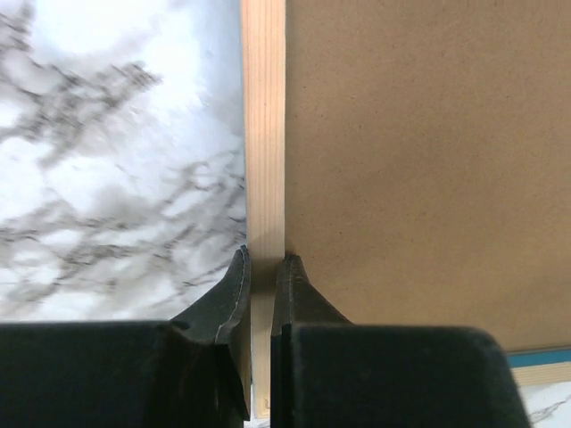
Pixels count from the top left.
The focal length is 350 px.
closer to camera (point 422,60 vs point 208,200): Point 422,60.
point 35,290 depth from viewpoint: 192mm.
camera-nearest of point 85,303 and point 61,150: Point 61,150.
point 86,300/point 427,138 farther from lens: Point 86,300.
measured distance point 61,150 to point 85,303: 87mm.
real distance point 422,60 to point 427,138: 34mm.
